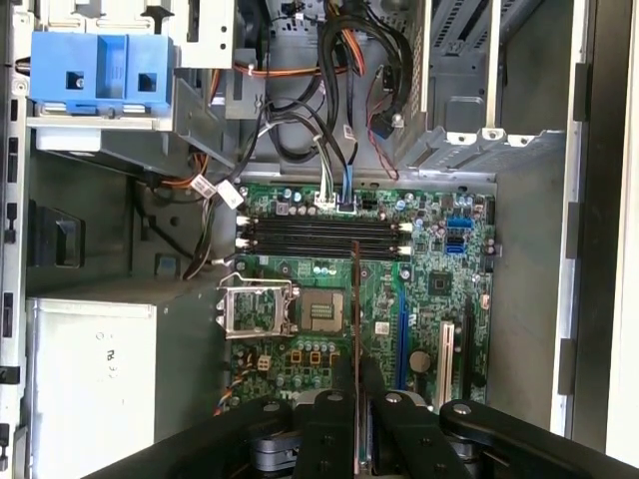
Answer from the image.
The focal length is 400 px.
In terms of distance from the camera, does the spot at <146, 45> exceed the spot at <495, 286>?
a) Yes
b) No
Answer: b) No
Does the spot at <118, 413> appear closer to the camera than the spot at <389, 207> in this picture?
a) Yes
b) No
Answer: a) Yes
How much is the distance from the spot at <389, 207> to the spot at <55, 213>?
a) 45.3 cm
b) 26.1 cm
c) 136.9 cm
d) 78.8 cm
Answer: b) 26.1 cm
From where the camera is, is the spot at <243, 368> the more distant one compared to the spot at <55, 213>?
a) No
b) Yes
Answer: b) Yes
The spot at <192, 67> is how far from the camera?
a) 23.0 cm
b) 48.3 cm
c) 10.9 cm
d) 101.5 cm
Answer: a) 23.0 cm
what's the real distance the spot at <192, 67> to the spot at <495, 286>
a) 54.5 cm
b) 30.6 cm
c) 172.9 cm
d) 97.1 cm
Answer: b) 30.6 cm
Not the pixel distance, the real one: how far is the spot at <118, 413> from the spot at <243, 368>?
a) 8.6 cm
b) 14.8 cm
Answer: b) 14.8 cm
